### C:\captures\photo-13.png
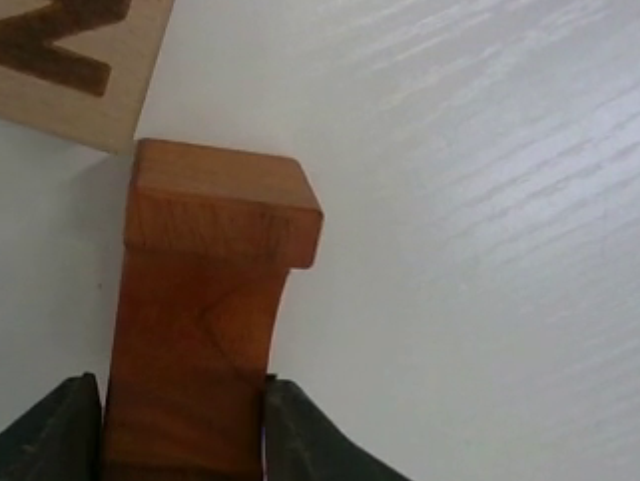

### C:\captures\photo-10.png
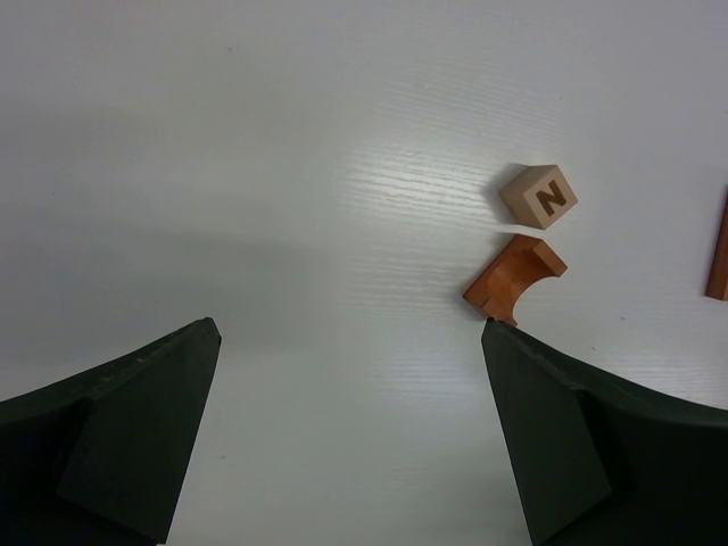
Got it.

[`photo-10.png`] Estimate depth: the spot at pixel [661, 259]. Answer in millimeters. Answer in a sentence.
Looking through the camera, the spot at pixel [661, 259] is about 341 millimeters away.

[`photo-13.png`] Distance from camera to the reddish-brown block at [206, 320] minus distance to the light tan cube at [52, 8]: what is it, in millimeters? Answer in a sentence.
With the light tan cube at [52, 8] set to zero depth, the reddish-brown block at [206, 320] sits at 37 millimeters.

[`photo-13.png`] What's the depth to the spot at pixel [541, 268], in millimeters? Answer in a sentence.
The distance between the lens and the spot at pixel [541, 268] is 160 millimeters.

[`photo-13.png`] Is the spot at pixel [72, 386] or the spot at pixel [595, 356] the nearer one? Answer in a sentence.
Comparing the spot at pixel [72, 386] and the spot at pixel [595, 356], the smaller distance from the camera belongs to the spot at pixel [72, 386].

